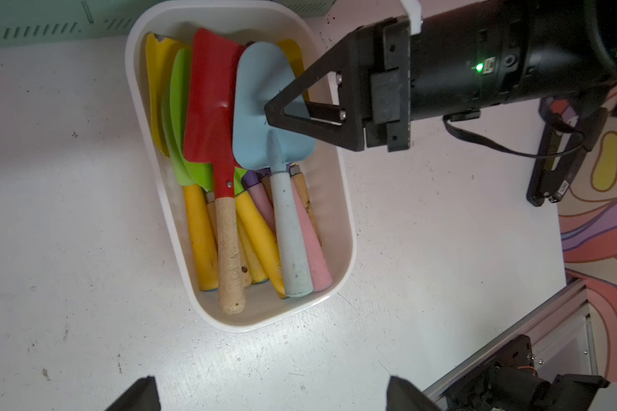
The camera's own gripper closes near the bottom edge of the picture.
For alignment with the storage box located at column 245, row 20, the direction of travel is left.
Centering the claw on the red shovel located at column 215, row 51 means moving it 42 millimeters left and 115 millimeters up.
For the TCP to aim directly at the pale blue shovel located at column 264, row 146, the required in-plane correction is 4 millimeters left and 48 millimeters up.
Moving straight along its axis, the tool tip reaches the level of the storage box located at column 245, row 20 after 216 millimeters.
The forward distance from the fingertips along the approach axis to the red shovel located at column 215, row 51 is 189 millimeters.
